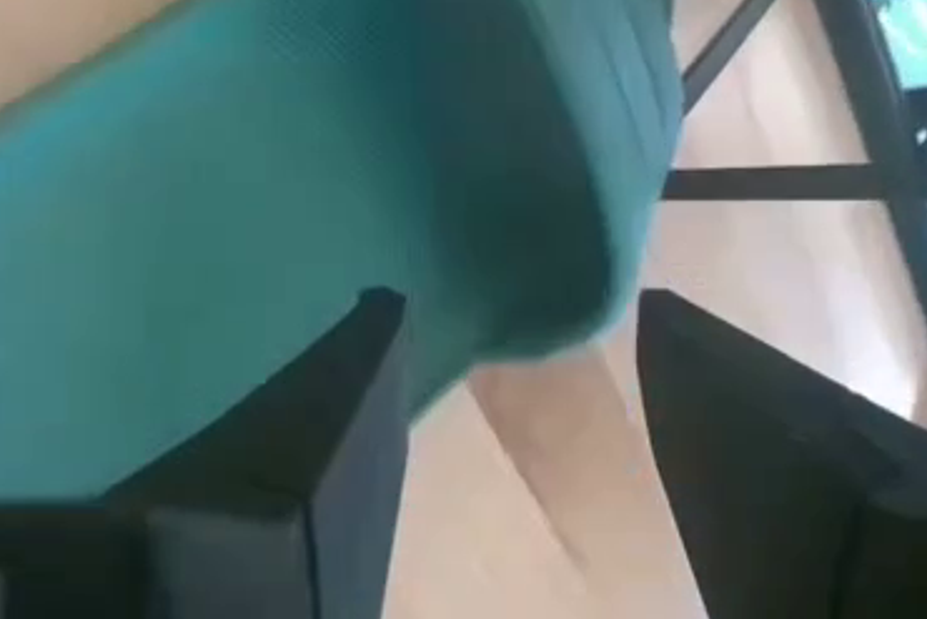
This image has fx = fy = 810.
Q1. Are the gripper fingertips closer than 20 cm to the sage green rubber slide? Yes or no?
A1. Yes.

